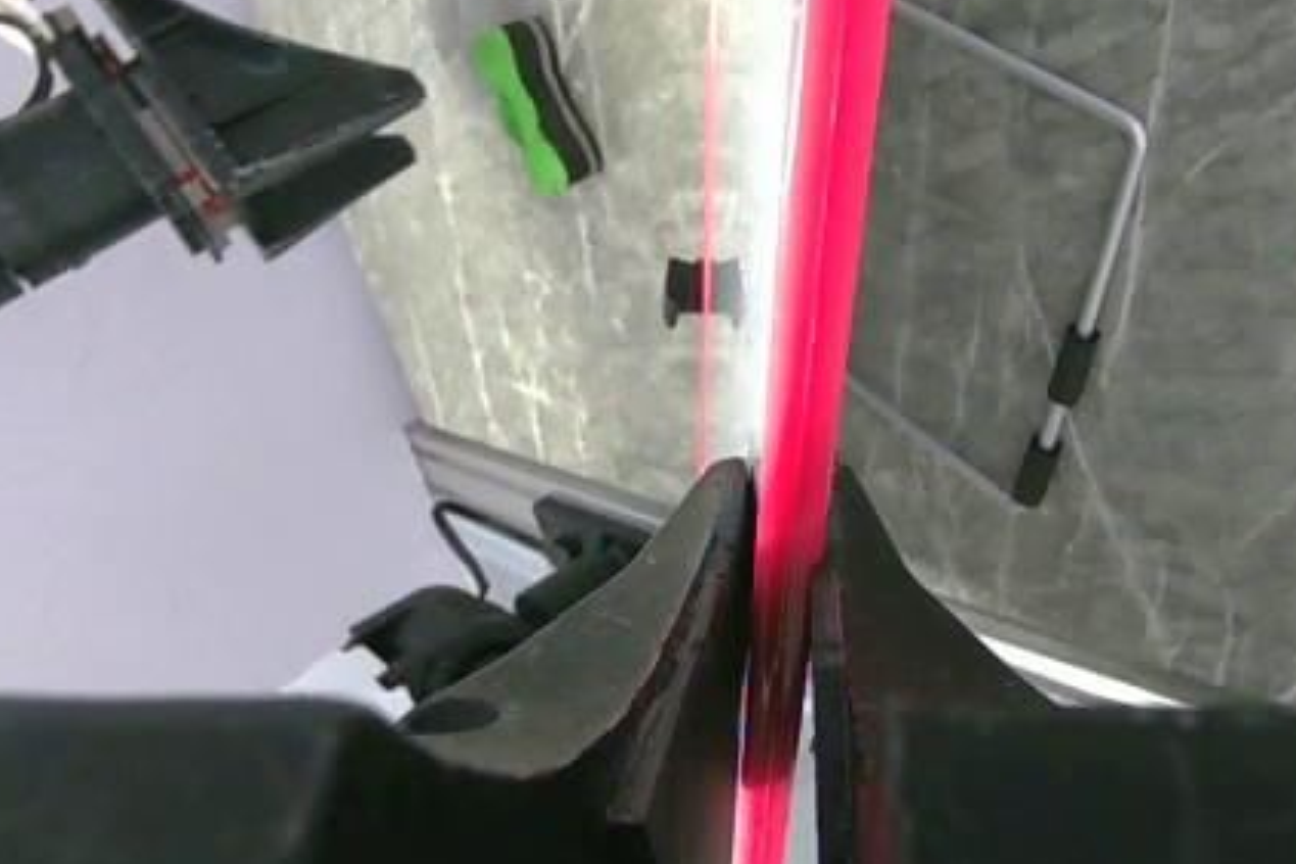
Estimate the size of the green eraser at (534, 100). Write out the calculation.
True size ≈ 6.9 cm
Edges: (502, 27), (571, 181)
Size in the image = √((571 − 502)² + (181 − 27)²) = 169 px
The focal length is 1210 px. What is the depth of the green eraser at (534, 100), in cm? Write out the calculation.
Distance = focal length × true size / size in the image = 1210 × 6.9 / 169 = 49.4 cm
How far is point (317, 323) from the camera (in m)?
0.825
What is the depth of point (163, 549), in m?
0.779
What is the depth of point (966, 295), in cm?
39.2
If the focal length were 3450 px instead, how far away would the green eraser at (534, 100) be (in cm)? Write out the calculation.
Distance = focal length × true size / size in the image = 3450 × 6.9 / 169 = 140.9 cm
